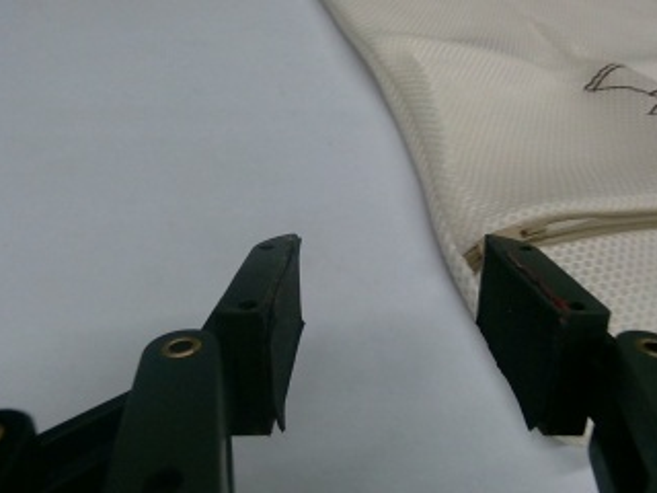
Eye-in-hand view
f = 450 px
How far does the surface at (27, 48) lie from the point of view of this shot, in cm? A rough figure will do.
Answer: approximately 24 cm
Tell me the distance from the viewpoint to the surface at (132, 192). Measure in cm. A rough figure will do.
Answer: approximately 19 cm
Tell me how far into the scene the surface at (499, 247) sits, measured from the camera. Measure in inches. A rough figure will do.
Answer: approximately 4 in
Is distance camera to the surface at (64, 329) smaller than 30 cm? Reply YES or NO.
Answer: YES
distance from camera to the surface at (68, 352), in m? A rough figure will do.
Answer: approximately 0.15 m
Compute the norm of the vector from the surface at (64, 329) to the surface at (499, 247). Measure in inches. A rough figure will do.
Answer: approximately 6 in
